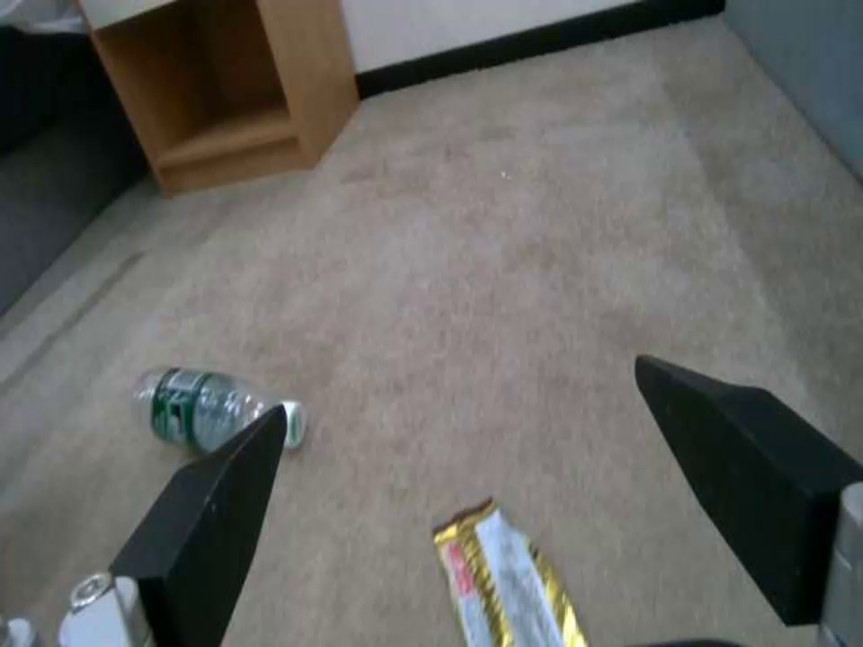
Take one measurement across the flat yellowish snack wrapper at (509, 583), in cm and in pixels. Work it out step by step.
Actual size ≈ 6.7 cm
Opposite edges: (453, 604), (551, 568)
Size in pixels = √((551 - 453)² + (604 - 568)²) = 104 px
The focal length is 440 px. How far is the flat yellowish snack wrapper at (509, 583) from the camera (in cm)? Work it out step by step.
Depth = focal length · actual size / size in pixels = 440 · 6.7 / 104 = 28.3 cm
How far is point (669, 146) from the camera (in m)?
0.606
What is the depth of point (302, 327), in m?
0.542
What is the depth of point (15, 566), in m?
0.408
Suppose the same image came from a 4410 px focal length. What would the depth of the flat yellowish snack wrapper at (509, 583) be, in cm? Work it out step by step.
Depth = focal length · actual size / size in pixels = 4410 · 6.7 / 104 = 284.1 cm
